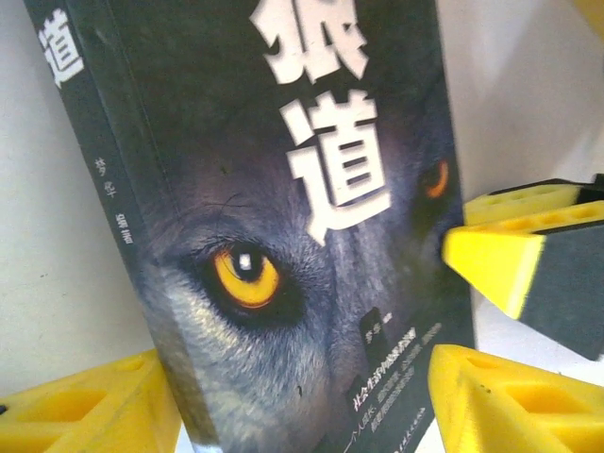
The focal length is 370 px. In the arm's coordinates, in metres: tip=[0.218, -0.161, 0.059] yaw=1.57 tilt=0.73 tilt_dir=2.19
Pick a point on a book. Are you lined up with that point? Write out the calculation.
Book: at (221, 216)
Going straight down, the gripper lands at: (295, 356)
Gap right in the picture ≈ -0.022 m
Gap up in the picture ≈ 0.038 m
Picture right, in the arm's axes = (cos(yaw), sin(yaw)) = (cos(1.57), sin(1.57)) = (0.001, 1.000)
Picture up, in the arm's axes = (-sin(yaw), cos(yaw)) = (-1.000, 0.001)
Move = gap right × picture right + gap up × picture up = -0.022 × (0.001, 1.000) + 0.038 × (-1.000, 0.001) = (-0.038, -0.022) m
New position = tip + move = (0.218, -0.161) + (-0.038, -0.022) = (0.180, -0.183) m
Length of the move = √((-0.038)² + (-0.022)²) = 0.044 m
Lined up (within 0.02 m)? 0.044 ≥ 0.02, so no
